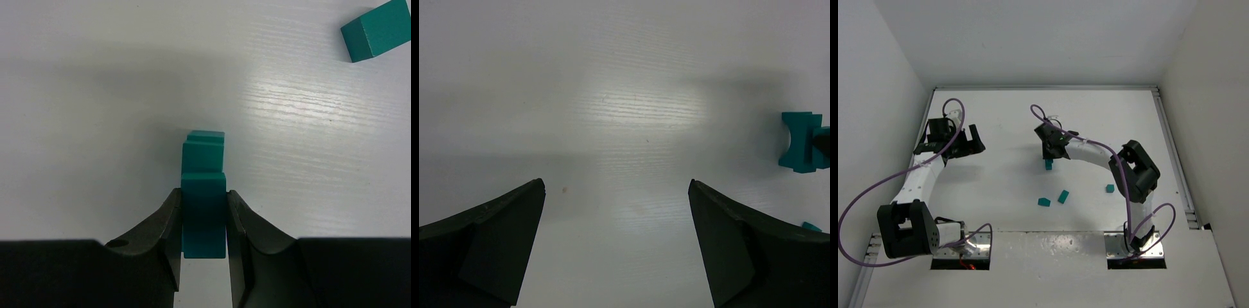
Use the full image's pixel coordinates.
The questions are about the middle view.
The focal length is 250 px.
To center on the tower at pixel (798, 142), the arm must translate right.
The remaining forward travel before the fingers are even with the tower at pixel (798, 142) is 5.3 inches.
